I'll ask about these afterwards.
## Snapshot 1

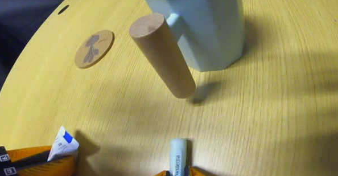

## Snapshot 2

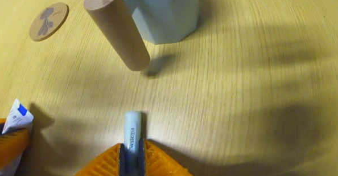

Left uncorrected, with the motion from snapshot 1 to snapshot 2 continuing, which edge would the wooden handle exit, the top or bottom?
top
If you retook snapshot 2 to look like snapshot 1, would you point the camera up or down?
up
